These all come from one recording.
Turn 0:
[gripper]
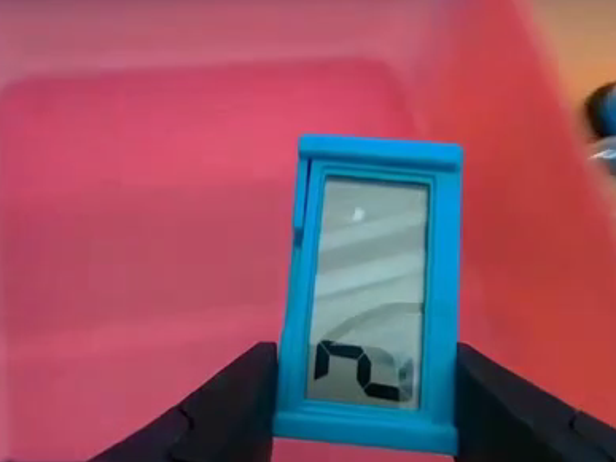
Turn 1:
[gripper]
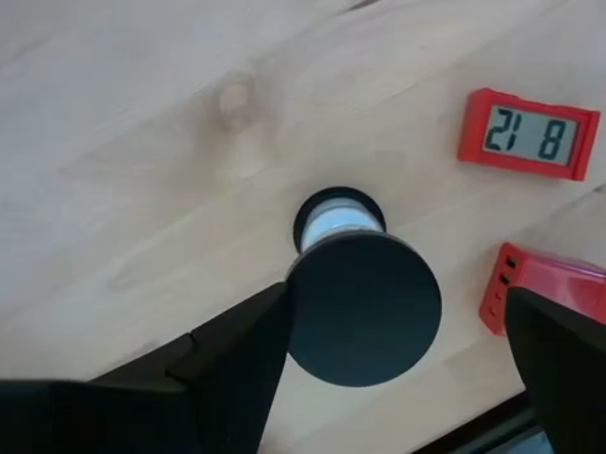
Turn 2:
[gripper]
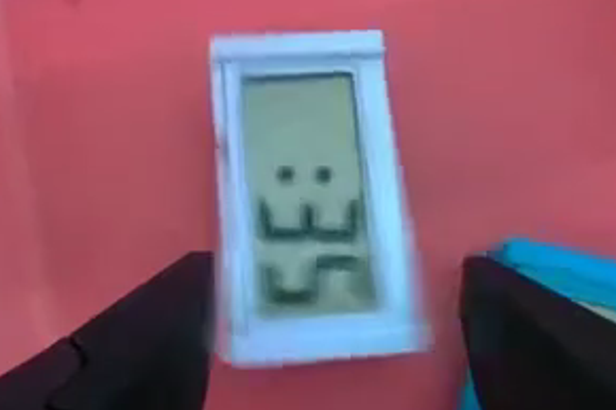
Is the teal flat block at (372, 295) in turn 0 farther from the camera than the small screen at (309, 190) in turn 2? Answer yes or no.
no
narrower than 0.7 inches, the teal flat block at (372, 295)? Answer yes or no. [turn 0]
no
